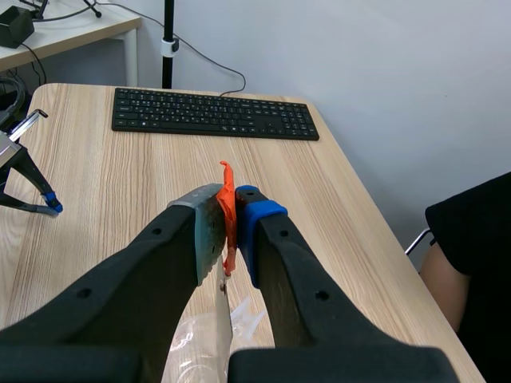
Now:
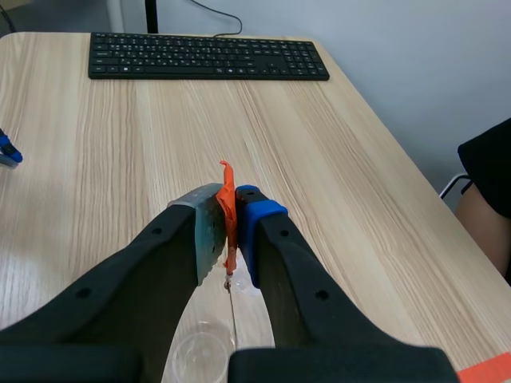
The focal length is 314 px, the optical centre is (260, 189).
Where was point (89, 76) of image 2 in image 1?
[112, 129]
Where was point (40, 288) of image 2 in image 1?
hidden
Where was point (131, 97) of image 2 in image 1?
[147, 150]
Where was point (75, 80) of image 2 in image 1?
[100, 131]
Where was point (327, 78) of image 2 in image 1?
[317, 139]
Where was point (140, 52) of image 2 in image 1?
[157, 108]
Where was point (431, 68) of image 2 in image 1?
[407, 135]
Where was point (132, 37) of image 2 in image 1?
[150, 93]
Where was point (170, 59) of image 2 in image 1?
[182, 116]
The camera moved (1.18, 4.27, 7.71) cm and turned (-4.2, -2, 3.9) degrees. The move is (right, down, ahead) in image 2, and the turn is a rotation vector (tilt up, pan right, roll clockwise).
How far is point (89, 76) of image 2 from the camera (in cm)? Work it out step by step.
In image 1: (112, 129)
Lens distortion: small
Corrected for the turn = (112, 129) rotated by (4.2, 2, -3.9) degrees = (119, 116)
Parallax in y = 116 - 76 = 40 px
Pixels from centre = 116 - 189 = -73 px
Depth = (focal length * move down - pixels from centre * move ahead) / parallax = (314 * 4.27 - (-73) * 7.71) / 40 = (1340.78 - (-562.83)) / 40 = 1903.61 / 40 = 47.6 cm
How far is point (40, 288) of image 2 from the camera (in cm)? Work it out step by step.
In image 1: hidden, so can't triangulate
Depth ≈ 28.5 cm
